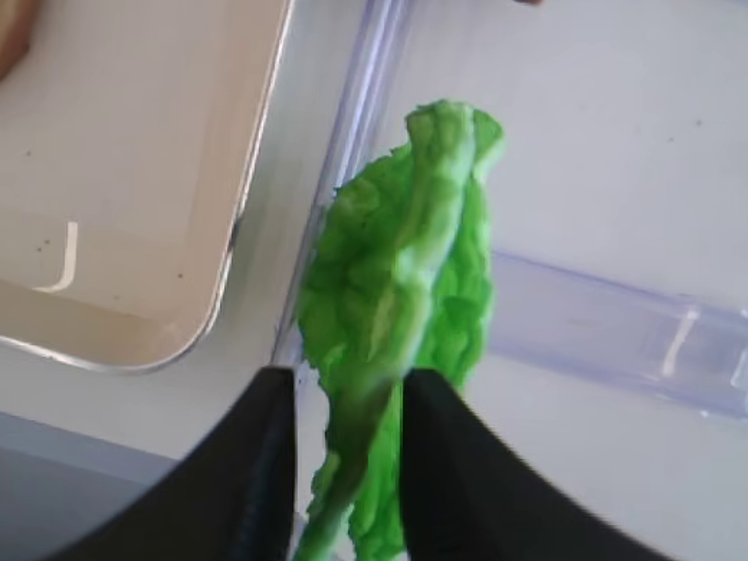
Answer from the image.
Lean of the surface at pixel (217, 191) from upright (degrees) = 86°
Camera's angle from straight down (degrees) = 12°
